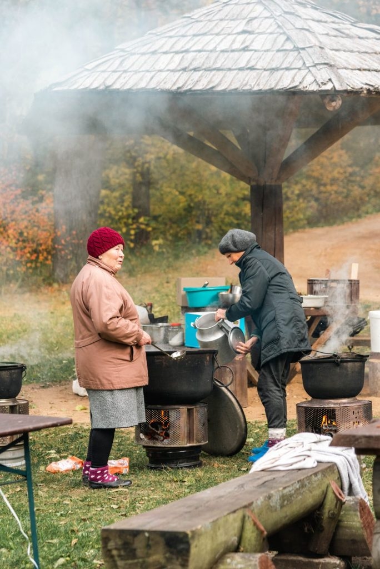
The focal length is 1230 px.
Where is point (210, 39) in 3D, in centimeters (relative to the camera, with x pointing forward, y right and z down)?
(1218, 20, -241)

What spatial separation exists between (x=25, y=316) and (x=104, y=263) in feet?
43.5

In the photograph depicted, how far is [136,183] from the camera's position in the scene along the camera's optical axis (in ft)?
98.5

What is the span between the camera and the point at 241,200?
31.2m

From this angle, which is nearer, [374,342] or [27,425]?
[27,425]

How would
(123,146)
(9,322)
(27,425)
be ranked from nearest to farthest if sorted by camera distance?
1. (27,425)
2. (9,322)
3. (123,146)

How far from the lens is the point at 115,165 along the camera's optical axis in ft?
99.2

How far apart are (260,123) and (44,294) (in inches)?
469

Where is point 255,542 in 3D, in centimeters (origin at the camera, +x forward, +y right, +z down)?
(463, 24, 97)

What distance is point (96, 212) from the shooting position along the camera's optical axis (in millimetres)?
23375

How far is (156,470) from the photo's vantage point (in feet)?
27.7

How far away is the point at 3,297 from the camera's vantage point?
2293 cm

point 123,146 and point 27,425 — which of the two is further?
point 123,146

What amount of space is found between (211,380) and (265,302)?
66cm

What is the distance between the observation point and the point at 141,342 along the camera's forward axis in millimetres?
7756

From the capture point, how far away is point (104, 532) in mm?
4184

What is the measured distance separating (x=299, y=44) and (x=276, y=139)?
0.98 metres

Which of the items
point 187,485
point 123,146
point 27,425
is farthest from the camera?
point 123,146

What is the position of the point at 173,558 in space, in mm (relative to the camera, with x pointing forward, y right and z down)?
(4048, -56, 899)

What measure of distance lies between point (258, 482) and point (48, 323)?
1517cm

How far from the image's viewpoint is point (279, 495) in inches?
194

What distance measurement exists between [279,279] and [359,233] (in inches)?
801
